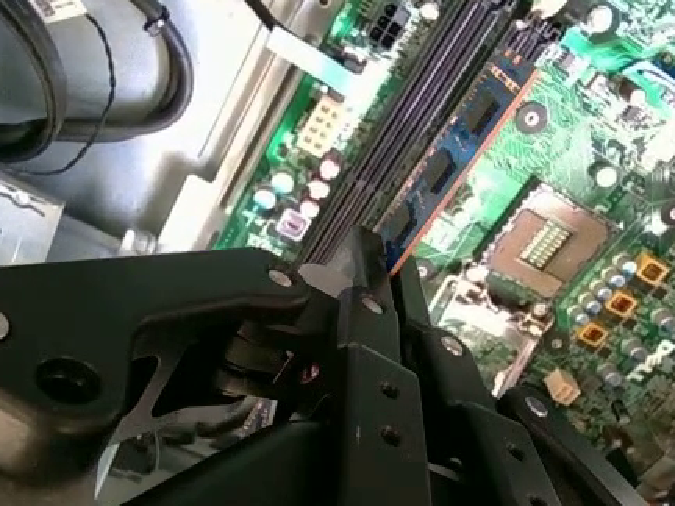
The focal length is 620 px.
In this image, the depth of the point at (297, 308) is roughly 11 cm.
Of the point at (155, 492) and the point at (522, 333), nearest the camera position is the point at (155, 492).
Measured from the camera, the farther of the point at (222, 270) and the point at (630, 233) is the point at (630, 233).
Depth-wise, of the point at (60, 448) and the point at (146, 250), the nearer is the point at (60, 448).
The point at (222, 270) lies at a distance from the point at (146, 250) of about 17 cm.
